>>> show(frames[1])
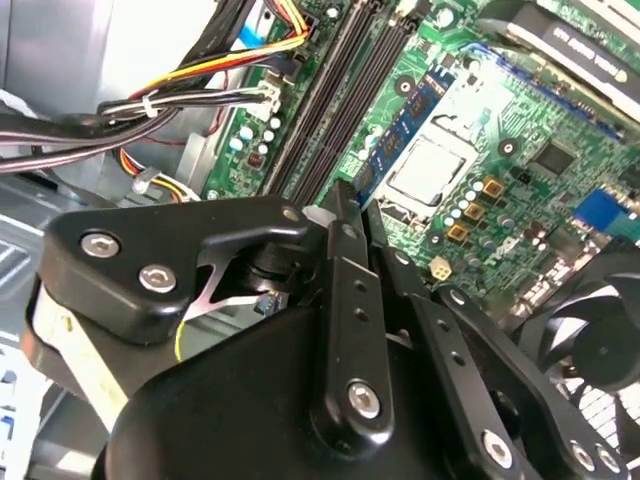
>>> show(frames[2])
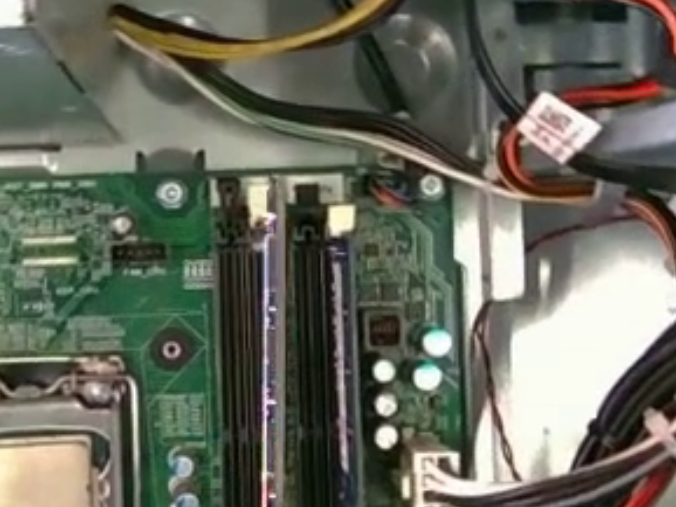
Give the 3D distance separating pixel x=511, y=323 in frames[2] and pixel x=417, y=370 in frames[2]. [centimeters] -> 4.1
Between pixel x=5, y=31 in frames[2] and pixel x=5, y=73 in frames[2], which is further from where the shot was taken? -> pixel x=5, y=73 in frames[2]
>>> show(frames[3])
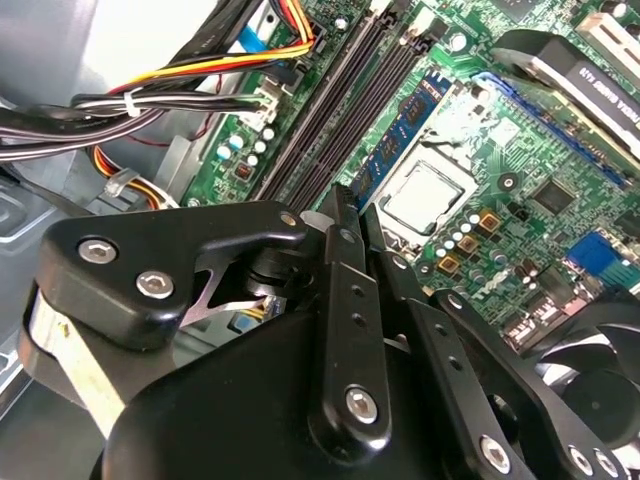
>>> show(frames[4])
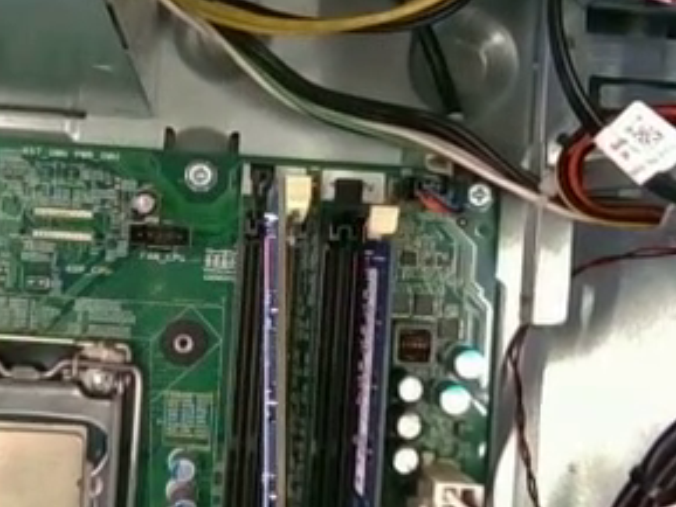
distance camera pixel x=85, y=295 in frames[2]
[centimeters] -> 25.1
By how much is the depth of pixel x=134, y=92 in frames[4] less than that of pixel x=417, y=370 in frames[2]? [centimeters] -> 5.9
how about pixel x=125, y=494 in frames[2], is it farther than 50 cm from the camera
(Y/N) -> N
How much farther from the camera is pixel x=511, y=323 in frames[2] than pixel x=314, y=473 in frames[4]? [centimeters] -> 5.2
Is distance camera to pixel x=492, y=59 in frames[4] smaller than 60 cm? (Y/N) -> Y
